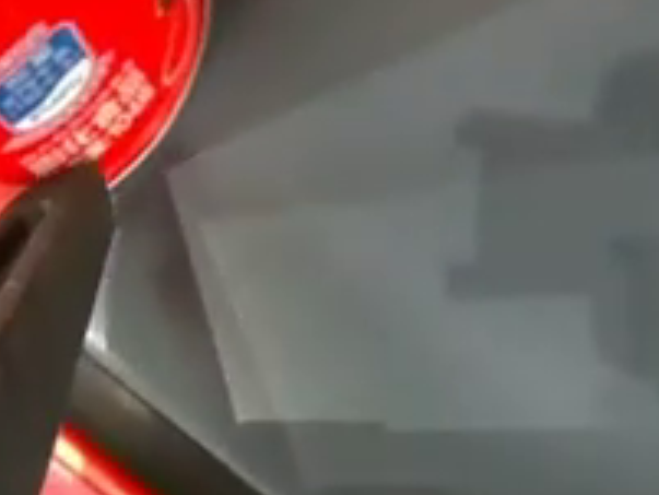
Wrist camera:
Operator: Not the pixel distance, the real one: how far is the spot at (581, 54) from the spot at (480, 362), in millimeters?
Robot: 46
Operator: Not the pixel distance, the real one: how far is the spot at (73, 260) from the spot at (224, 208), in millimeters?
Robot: 31
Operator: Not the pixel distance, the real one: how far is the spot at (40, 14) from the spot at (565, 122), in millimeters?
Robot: 74
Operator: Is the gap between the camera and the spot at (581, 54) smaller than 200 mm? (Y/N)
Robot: Y
